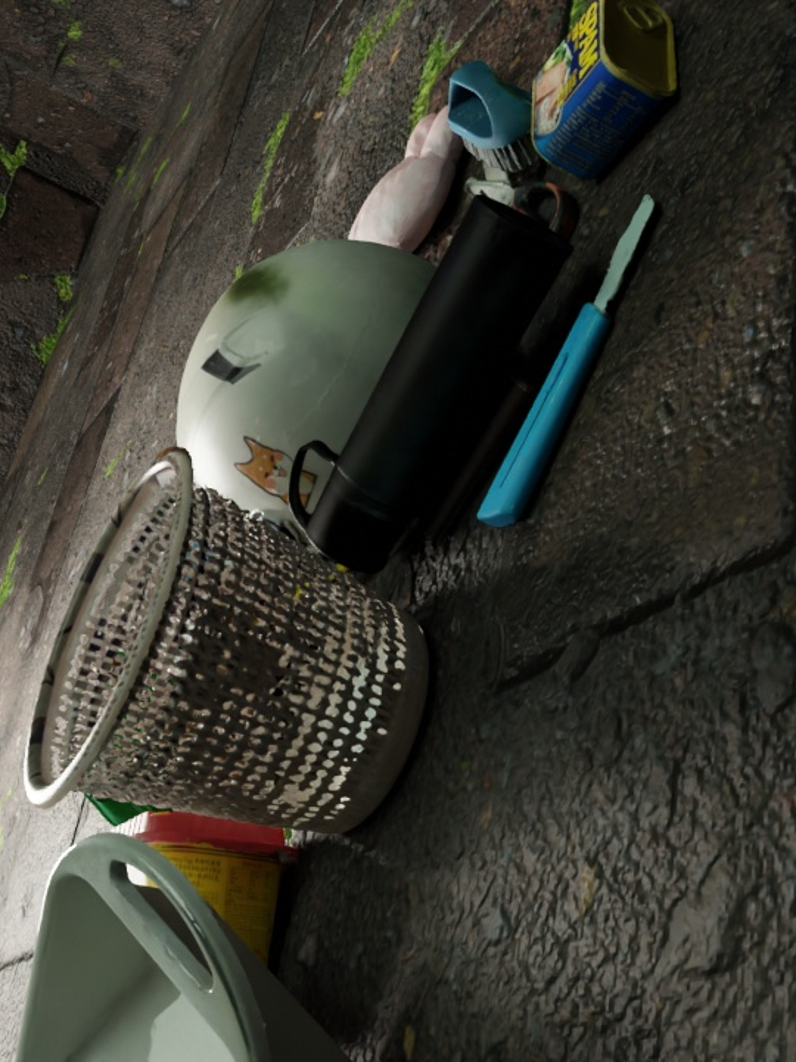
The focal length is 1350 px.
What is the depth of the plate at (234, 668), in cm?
101.5
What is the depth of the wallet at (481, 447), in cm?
89.0
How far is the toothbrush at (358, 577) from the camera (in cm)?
98.1
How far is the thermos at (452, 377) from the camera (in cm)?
85.3
